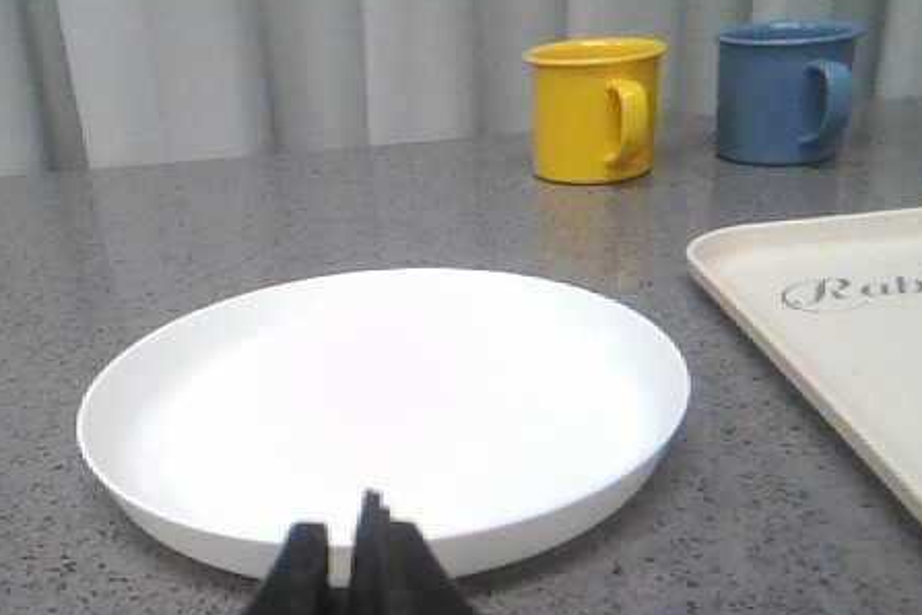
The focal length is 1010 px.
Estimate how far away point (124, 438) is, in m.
0.31
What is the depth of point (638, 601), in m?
0.23
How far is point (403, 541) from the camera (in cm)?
11.1
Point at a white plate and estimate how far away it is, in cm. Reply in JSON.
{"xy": [388, 407], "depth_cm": 33.6}
